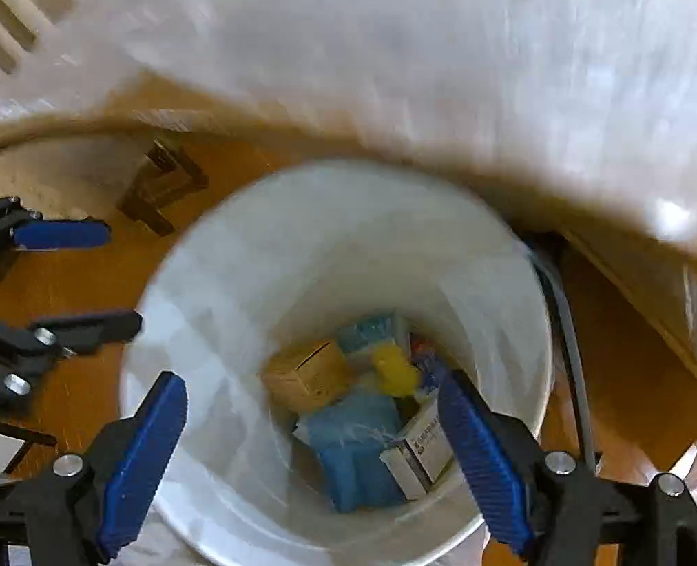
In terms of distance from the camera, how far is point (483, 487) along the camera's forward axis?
86mm

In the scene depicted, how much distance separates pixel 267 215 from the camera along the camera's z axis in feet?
0.96

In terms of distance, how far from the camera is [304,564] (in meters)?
0.19

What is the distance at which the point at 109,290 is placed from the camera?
1099mm

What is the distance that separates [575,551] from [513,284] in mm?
171

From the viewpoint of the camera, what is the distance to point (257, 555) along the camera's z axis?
19.7cm

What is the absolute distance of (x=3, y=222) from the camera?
0.571 ft

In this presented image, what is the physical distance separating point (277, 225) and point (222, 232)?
40mm

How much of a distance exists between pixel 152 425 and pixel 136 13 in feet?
0.66

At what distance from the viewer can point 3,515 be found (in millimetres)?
53

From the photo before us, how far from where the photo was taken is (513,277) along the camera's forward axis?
211 mm

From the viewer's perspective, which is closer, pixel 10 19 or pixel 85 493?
pixel 85 493

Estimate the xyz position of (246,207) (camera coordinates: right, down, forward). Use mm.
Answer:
(-72, -53, 289)

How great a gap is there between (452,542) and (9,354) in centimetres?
21.7

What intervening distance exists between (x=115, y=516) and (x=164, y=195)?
1.32 metres

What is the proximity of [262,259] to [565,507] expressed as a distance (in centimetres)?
27.5

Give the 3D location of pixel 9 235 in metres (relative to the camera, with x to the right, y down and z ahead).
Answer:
(-0.188, -0.026, 0.179)

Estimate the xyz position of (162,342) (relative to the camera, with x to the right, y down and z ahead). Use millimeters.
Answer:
(-130, 43, 274)

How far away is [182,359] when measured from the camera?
11.33 inches
